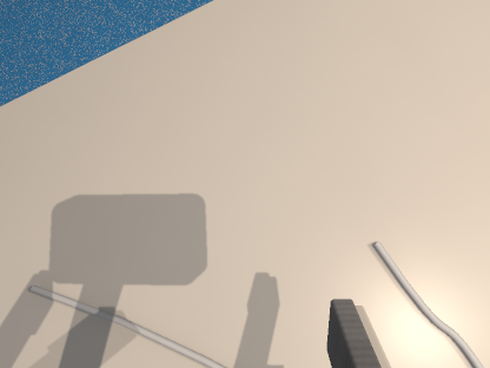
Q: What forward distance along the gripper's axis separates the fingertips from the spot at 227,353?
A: 2.7 in.
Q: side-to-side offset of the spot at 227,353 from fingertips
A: Right: 0.6 in.
